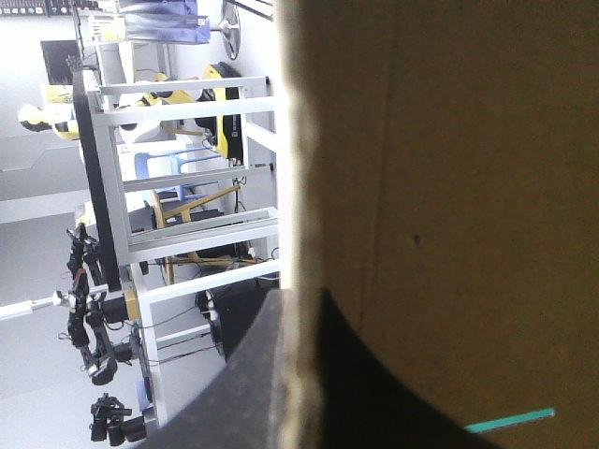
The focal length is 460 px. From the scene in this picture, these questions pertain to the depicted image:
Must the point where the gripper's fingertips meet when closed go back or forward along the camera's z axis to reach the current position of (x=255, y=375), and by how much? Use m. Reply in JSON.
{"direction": "back", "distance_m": 0.042}

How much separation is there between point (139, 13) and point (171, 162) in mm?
1834

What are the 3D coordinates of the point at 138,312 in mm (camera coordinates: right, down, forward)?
(-616, 436, 1820)

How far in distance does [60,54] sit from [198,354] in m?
3.09

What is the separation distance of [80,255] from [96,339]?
0.51 m

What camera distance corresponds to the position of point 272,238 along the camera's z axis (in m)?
2.67

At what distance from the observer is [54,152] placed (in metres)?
4.64

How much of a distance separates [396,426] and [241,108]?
1803 mm

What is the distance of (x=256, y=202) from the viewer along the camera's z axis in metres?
3.33

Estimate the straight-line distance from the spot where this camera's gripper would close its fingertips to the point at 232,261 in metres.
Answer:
3.35

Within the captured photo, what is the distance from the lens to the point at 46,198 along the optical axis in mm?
4719

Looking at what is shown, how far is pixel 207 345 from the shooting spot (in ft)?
8.67

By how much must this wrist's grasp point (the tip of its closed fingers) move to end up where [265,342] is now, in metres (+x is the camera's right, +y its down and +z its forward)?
(-0.007, -0.004, -0.031)

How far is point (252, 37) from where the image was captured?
295.9 cm

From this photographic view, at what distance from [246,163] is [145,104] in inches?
30.95

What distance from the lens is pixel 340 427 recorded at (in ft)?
0.20

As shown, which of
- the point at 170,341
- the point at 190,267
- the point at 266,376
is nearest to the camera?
the point at 266,376

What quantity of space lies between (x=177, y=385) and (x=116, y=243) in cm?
130.1

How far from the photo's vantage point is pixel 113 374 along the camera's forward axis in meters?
1.87

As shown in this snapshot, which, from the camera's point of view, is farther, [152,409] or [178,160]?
[178,160]

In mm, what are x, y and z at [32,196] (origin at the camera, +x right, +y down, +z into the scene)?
(-2637, -46, 4684)

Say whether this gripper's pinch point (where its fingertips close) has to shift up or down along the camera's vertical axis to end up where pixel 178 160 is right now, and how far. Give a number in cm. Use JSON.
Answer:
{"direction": "up", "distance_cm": 36.5}

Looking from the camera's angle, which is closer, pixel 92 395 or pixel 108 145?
pixel 108 145

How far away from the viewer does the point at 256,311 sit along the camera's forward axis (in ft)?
7.09

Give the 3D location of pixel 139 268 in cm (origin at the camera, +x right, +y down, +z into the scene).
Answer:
(-66.6, 28.9, 198.9)

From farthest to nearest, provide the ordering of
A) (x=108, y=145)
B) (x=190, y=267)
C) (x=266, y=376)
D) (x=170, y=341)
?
(x=190, y=267) → (x=170, y=341) → (x=108, y=145) → (x=266, y=376)

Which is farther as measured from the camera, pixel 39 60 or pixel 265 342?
pixel 39 60
